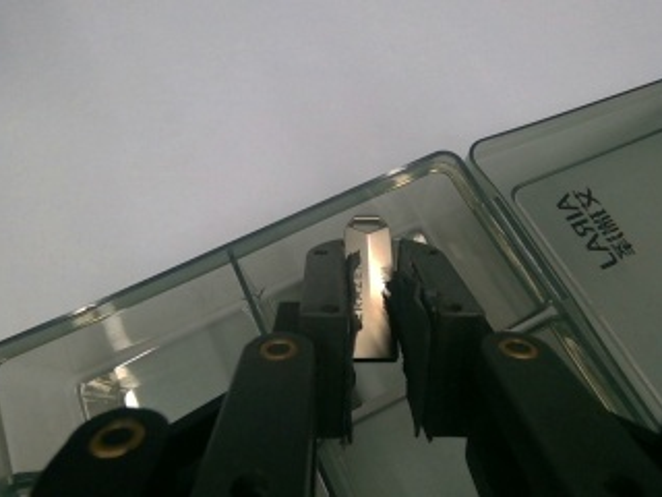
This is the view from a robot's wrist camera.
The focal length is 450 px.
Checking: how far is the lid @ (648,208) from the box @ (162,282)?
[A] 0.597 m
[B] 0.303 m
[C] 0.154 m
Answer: [C]
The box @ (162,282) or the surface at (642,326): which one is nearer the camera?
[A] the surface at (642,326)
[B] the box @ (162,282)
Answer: [B]
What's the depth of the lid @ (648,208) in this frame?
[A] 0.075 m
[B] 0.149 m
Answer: [B]
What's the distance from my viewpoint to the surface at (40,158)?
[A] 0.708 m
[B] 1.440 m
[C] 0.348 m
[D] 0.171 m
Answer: [D]
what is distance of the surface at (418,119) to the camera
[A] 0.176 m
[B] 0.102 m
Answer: [A]
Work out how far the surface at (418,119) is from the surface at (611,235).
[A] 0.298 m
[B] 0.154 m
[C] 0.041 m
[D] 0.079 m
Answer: [D]
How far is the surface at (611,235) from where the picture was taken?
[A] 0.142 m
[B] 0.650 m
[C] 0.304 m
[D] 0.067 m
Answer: [A]
